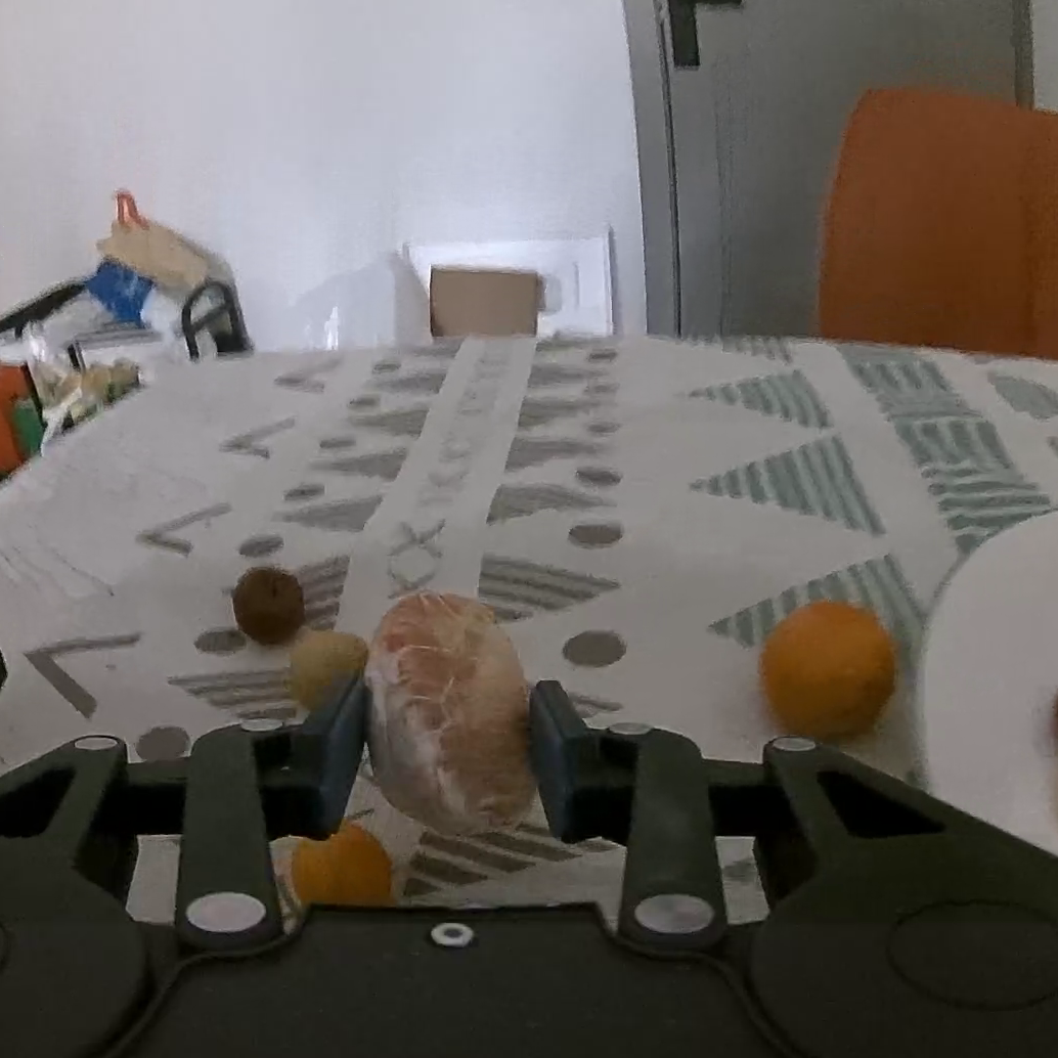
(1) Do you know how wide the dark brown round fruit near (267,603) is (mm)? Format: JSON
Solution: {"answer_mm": 25}
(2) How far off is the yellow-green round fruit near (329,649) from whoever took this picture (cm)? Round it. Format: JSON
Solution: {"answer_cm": 22}
